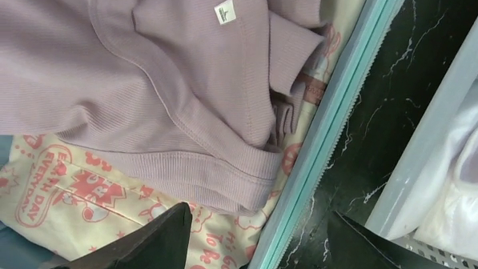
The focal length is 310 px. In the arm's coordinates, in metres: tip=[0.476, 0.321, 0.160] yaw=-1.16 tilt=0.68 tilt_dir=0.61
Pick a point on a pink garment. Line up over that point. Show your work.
Pink garment: pixel (109, 34)
Going straight down, the gripper lands at: (273, 183)
Gap right in the picture ≈ -0.100 m
Gap up in the picture ≈ 0.097 m
Picture right, in the arm's axes = (cos(yaw), sin(yaw)) = (cos(-1.16), sin(-1.16)) = (0.399, -0.917)
Picture up, in the arm's axes = (-sin(yaw), cos(yaw)) = (0.917, 0.399)
Move = gap right × picture right + gap up × picture up = -0.100 × (0.399, -0.917) + 0.097 × (0.917, 0.399) = (0.049, 0.130) m
Goal = tip + move = (0.476, 0.321) + (0.049, 0.130) = (0.525, 0.451) m
Length of the move = √(0.049² + 0.130²) = 0.139 m
Lined up to begin with (within 0.02 m)? 0.139 ≥ 0.02, so no
